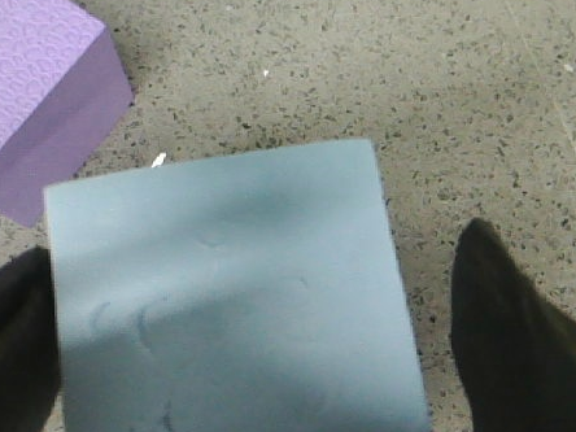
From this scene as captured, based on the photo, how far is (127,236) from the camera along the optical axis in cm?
9.5

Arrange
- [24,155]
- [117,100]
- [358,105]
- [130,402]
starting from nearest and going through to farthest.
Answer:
[130,402], [24,155], [117,100], [358,105]

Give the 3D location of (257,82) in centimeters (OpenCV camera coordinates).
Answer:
(-1.2, -5.1, 24.0)

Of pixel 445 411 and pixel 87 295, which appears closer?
pixel 87 295

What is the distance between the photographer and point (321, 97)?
0.791 feet

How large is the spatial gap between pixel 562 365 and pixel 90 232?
0.066 metres

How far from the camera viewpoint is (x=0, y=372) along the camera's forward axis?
8.3 centimetres

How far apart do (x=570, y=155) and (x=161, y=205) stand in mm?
198

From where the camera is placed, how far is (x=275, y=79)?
24.1 cm

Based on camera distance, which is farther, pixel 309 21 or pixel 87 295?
pixel 309 21

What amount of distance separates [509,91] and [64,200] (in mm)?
201

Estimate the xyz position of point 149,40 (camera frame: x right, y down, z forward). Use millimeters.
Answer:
(-53, -67, 239)

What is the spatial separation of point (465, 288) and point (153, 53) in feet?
0.562

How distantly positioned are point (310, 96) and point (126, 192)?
15.5cm

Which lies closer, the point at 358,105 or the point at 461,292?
the point at 461,292

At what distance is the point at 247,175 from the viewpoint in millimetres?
98

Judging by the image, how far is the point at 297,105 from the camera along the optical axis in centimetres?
24.0

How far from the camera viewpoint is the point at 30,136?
176 millimetres

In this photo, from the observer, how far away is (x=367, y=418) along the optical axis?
9.5 centimetres

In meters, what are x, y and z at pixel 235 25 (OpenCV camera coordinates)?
(-0.021, -0.075, 0.244)

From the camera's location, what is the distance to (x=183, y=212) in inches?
3.80

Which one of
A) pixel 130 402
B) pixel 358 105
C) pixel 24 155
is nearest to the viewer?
pixel 130 402
